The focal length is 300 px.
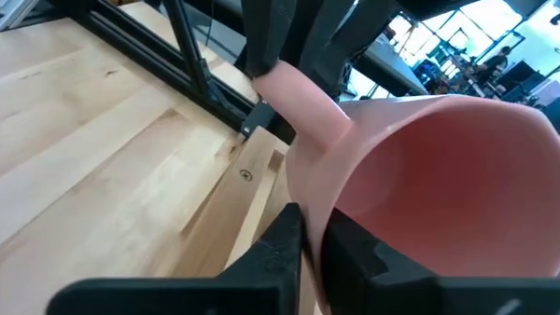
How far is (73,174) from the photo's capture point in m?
0.30

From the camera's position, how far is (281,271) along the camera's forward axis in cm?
6.0

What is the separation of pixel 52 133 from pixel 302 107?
330 mm

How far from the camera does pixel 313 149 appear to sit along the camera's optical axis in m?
0.11

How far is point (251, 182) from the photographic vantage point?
0.605 ft

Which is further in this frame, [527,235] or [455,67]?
[455,67]

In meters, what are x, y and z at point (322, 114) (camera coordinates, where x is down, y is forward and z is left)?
(-0.014, 0.100, -0.014)

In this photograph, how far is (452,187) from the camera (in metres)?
0.14

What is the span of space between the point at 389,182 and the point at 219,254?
9.1 cm

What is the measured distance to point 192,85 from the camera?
0.48 m

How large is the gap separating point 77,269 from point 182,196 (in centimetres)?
12.9

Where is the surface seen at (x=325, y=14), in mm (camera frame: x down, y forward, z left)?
(-51, 108, -16)

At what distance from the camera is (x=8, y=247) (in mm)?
239

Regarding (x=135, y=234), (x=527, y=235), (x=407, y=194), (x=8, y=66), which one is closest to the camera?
(x=527, y=235)

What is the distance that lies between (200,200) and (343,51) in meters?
0.28

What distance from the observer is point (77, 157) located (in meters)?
0.32

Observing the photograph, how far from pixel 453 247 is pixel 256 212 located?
99 mm

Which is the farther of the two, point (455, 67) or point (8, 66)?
point (455, 67)

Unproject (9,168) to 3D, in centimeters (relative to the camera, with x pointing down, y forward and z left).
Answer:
(1.0, 27.7, 24.5)

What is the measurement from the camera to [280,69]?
10.3cm

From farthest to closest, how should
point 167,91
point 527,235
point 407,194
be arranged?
point 167,91
point 407,194
point 527,235

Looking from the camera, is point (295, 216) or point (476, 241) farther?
point (476, 241)

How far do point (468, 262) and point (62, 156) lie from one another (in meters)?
0.36
